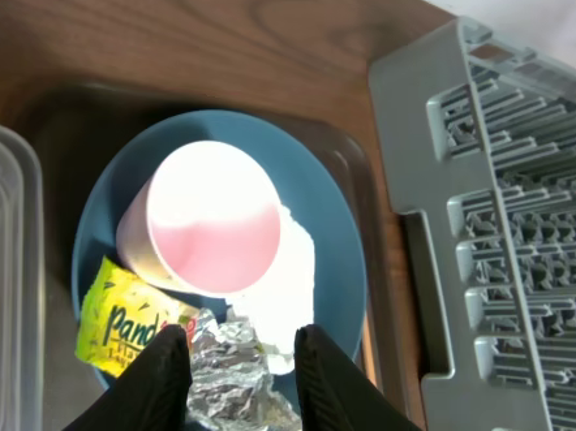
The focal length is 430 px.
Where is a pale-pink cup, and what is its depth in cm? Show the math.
Location: (198, 229)
Edges: (146, 182), (268, 267)
Span in pixels = √((268 - 146)² + (267 - 182)²) = 149 px
Real span ≈ 7.4 cm
Distance = focal length × real span / span in pixels = 430 × 7.4 / 149 = 21.4 cm
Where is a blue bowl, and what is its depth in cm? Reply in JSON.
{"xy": [306, 185], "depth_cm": 31.2}
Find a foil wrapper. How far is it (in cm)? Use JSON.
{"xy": [233, 403], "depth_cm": 22.7}
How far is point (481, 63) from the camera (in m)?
0.469
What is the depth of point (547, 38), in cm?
69.9
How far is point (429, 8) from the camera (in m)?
0.563
